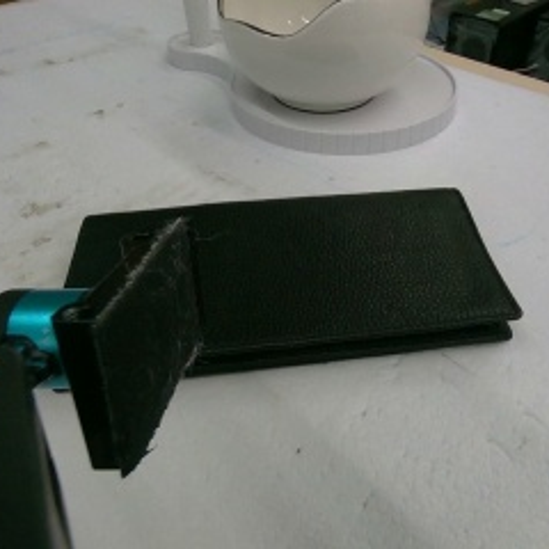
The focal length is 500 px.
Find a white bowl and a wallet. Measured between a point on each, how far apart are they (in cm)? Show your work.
White bowl: pixel (325, 51), depth ≈ 27.7 cm
Wallet: pixel (339, 277), depth ≈ 21.1 cm
Offset in the image plane ≈ 12.6 cm
Depth offset = 27.7 - 21.1 = 6.6 cm
Total distance = sqrt(offset in the image plane^2 + depth offset^2) = sqrt(12.6^2 + 6.6^2) = 14.2 cm
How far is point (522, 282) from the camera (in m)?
0.24
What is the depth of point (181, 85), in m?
0.39
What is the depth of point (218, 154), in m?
0.32
